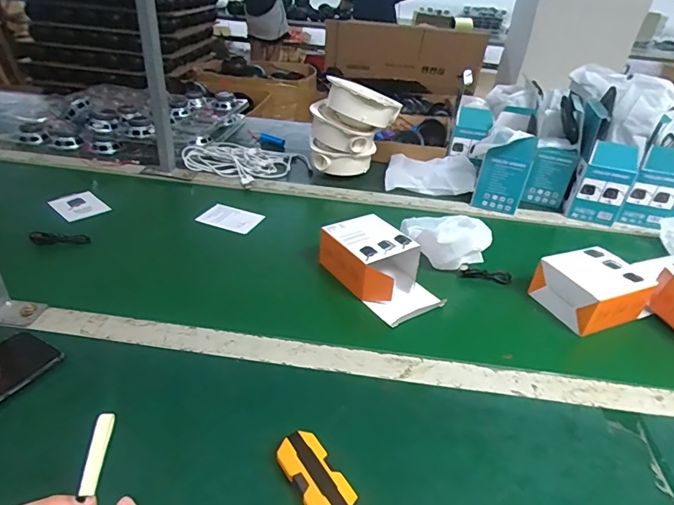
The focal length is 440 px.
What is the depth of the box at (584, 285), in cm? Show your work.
Opposite edges: (538, 262), (644, 316)
Actual size: about 16.5 cm
Apparent size = sqrt((644 - 538)^2 + (316 - 262)^2) = 119 px
Depth = focal length * actual size / apparent size = 440 * 16.5 / 119 = 61.0 cm
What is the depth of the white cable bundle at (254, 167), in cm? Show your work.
Opposite edges: (182, 151), (312, 173)
Actual size: about 28.8 cm
Apparent size = sqrt((312 - 182)^2 + (173 - 151)^2) = 132 px
Depth = focal length * actual size / apparent size = 440 * 28.8 / 132 = 96.0 cm
